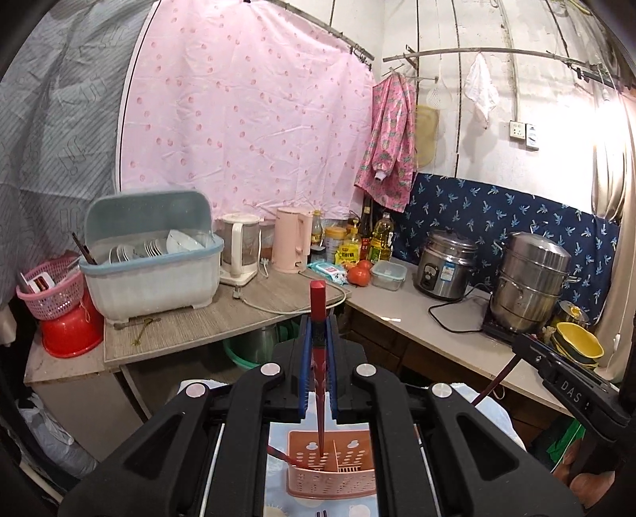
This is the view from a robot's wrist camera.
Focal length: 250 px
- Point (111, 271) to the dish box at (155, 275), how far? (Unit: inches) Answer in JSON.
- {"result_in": 4.5}
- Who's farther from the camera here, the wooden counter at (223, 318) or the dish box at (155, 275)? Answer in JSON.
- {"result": "wooden counter"}
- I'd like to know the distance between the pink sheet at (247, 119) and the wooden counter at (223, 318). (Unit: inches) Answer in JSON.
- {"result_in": 26.9}
